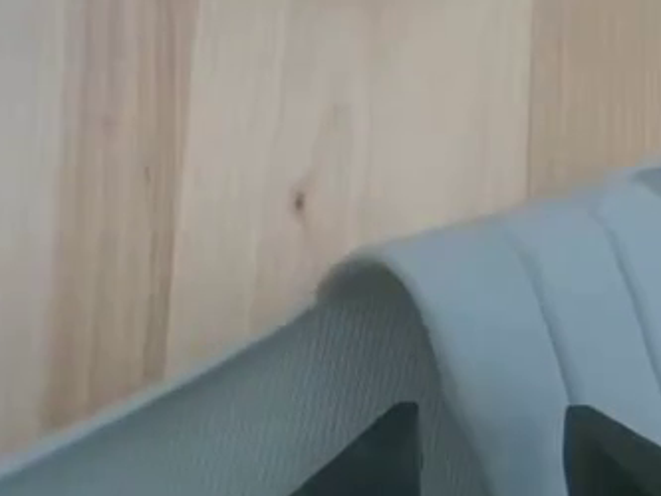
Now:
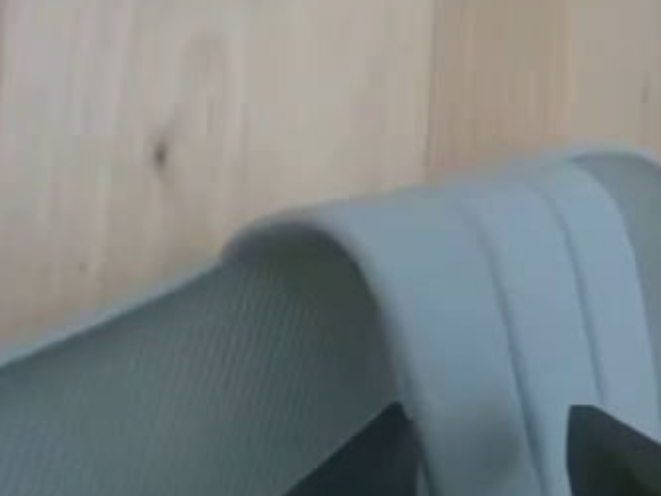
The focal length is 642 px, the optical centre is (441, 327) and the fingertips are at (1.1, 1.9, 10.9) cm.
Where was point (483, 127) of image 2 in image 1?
[583, 152]
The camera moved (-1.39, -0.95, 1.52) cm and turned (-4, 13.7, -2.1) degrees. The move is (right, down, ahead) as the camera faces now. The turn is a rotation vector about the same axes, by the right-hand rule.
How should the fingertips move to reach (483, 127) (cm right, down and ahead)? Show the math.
In image 1: (583, 152)
Lens distortion: small
Without the rotation = (583, 152) rotated by (4, -13.7, 2.1) degrees = (436, 110)
Parallax in x = 436 − 483 = -47 px
Pixels from centre = 436 − 441 = -5 px
Depth = (focal length × move right − pixels from centre × move ahead) / parallax = (642 × (-1.39) − (-5) × 1.52) / (-47) = (-892.38 − (-7.6)) / (-47) = -884.78 / (-47) = 18.8 cm
Right of the camera = (x − centre x) × depth / focal length = (483 − 441) × 18.8 / 642 = 1.2 cm
Down from the camera = (y − centre y) × depth / focal length = (127 − 327) × 18.8 / 642 = -5.9 cm
Offset = (right, down, depth) − fingertips = (1.2, -5.9, 18.8) − (1.1, 1.9, 10.9) = (0.1, -7.8, 7.9) cm
Between the fingers? no
